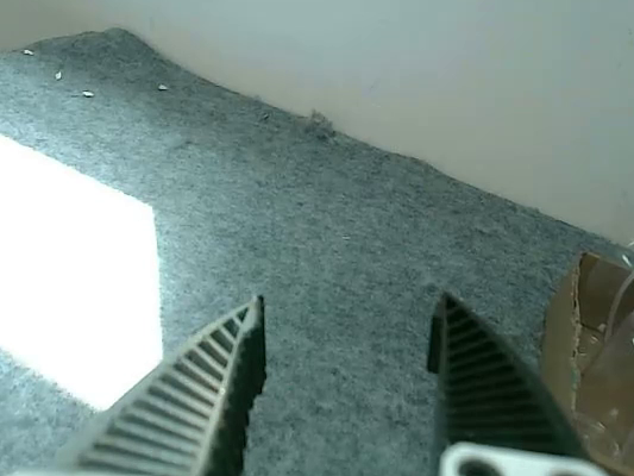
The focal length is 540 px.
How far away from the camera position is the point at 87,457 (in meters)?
0.079

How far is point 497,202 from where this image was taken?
1.564 feet

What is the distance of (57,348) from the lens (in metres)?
0.280

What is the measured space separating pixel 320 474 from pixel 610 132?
1.139ft

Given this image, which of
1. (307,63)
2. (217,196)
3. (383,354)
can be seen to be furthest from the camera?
(307,63)

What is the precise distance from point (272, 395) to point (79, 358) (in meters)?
0.101

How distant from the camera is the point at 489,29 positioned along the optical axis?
1.386 feet

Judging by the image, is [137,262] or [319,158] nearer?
[137,262]

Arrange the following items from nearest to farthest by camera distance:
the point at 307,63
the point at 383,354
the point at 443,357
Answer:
the point at 443,357 < the point at 383,354 < the point at 307,63

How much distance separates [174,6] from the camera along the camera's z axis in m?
0.535

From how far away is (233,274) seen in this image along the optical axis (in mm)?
346

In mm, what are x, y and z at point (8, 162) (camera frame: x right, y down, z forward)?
(-223, -55, 391)

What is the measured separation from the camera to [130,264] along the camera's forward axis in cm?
33.5

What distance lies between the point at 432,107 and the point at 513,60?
78 mm

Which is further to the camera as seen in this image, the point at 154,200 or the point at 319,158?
the point at 319,158

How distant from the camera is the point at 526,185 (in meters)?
0.477

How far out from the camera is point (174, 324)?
30.6 cm

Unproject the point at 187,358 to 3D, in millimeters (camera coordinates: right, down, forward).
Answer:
(-25, 23, 103)

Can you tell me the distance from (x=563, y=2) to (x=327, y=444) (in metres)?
0.350

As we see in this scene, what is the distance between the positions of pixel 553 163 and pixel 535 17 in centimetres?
12.2

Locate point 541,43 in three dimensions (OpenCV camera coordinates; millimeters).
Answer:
(174, -151, 413)

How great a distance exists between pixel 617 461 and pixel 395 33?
1.148ft

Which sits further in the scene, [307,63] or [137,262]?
[307,63]
